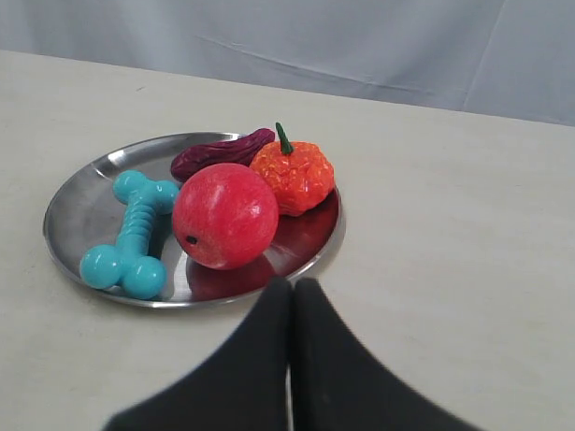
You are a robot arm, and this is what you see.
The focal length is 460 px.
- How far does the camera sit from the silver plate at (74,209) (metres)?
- The silver plate at (74,209) sits about 0.418m away.
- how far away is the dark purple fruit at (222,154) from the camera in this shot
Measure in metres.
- About 0.469m.
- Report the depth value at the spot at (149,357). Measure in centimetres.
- 30.9cm from the camera.
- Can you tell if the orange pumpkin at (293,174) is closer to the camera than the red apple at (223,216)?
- no
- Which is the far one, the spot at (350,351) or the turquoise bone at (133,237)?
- The turquoise bone at (133,237) lies farther out.
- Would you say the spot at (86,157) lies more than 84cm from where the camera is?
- no
